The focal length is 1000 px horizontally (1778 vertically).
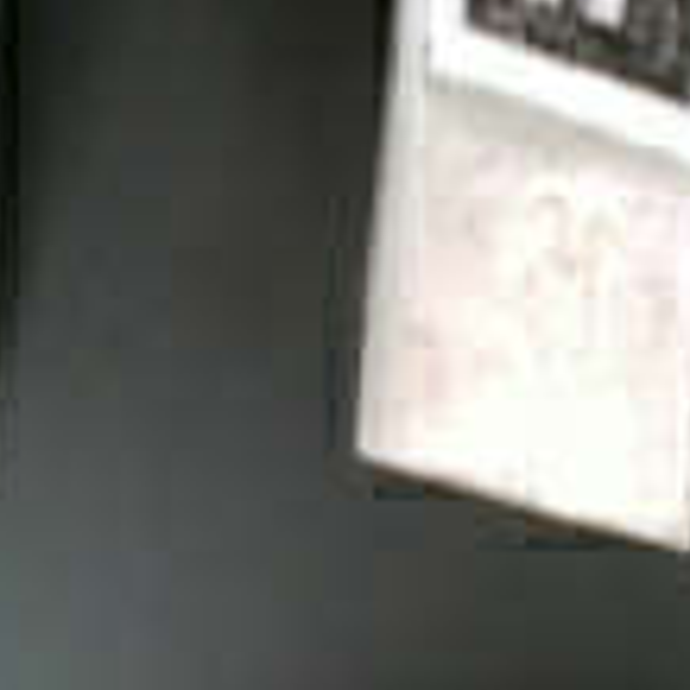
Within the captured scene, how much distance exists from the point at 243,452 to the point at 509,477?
0.04 m

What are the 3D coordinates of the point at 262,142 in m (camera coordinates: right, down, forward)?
(-0.009, -0.012, 0.111)

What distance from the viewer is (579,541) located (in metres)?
0.12

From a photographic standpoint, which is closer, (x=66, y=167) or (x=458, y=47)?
(x=458, y=47)

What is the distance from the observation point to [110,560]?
120 millimetres

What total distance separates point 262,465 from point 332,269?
1.5cm

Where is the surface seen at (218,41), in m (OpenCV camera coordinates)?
(-0.013, -0.018, 0.110)

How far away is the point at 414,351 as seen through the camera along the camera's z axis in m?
0.08

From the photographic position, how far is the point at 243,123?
0.11m

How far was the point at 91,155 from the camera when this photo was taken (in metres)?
0.11

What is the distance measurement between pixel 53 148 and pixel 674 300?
0.219 ft

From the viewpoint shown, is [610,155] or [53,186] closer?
[610,155]

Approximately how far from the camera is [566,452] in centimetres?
8.3

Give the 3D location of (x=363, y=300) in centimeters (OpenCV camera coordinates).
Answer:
(0.2, -0.3, 11.4)

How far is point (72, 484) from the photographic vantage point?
0.389 feet

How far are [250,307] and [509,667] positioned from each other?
0.130 feet

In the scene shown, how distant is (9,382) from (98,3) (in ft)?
0.09

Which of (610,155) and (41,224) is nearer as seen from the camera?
(610,155)

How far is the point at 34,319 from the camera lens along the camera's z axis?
0.12 meters

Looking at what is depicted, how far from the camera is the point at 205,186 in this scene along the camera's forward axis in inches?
4.43
